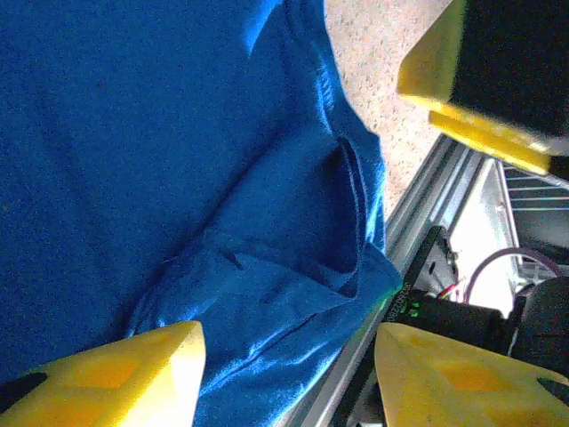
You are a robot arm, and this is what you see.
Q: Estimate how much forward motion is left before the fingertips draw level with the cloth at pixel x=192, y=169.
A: 7.2 centimeters
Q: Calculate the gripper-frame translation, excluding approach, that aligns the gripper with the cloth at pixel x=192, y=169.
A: left: 4.2 centimeters; up: 2.2 centimeters
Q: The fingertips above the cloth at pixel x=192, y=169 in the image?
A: no
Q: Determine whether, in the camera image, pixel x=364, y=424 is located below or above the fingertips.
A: below
